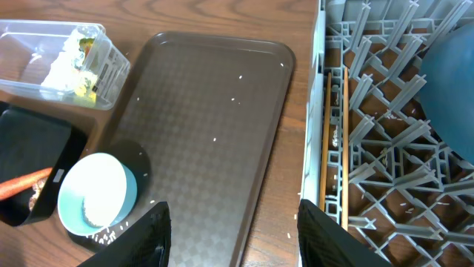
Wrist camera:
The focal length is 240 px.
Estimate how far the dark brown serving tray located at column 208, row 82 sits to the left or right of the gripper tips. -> Measured sideways from the fingers, the position of the dark brown serving tray located at column 208, row 82 is 5.0 cm to the left.
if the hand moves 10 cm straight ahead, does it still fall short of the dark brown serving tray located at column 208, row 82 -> Yes
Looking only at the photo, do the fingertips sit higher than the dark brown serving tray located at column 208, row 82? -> No.
